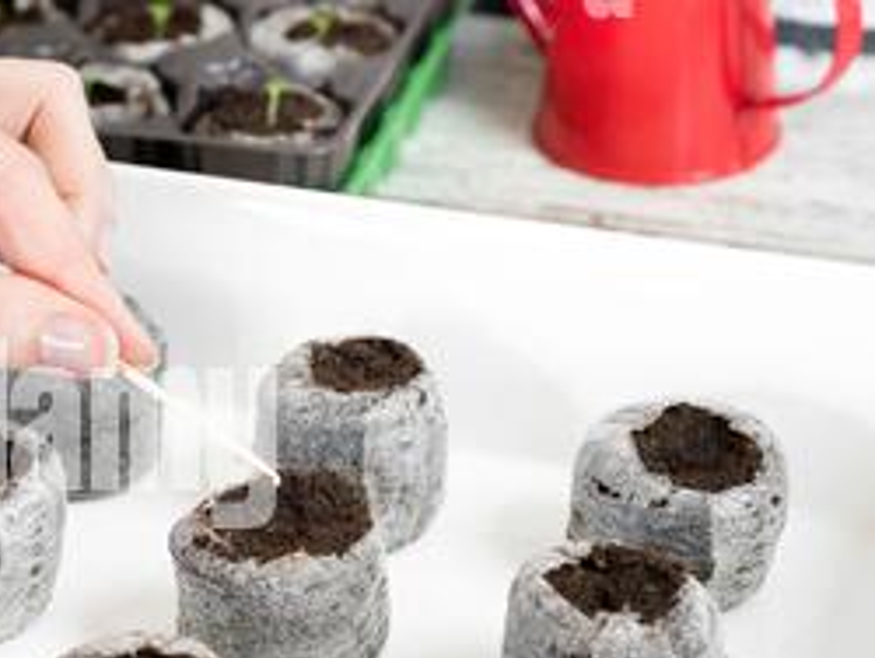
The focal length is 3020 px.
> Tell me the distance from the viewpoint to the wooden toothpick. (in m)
0.615 meters
